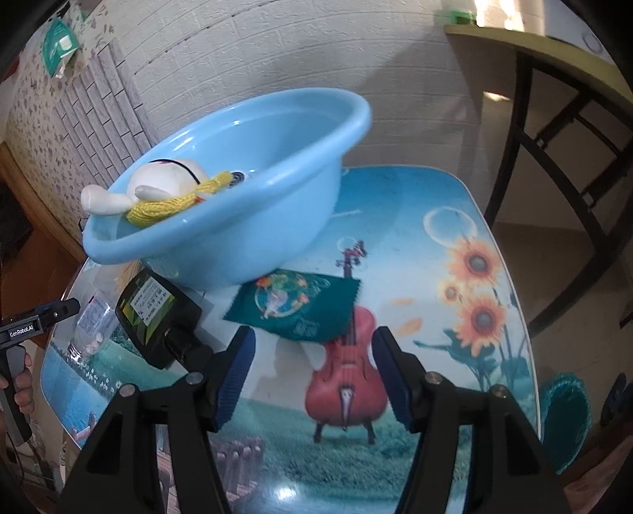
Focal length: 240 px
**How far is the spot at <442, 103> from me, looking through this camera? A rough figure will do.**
46 cm.

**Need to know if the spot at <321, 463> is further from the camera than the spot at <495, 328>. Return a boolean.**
False

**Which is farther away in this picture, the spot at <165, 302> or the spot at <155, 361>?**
The spot at <165, 302>.

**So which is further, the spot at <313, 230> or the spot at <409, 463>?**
The spot at <313, 230>.

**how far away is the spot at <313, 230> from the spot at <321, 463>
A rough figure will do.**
15 cm.

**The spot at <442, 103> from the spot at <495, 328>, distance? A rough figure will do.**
61 cm.

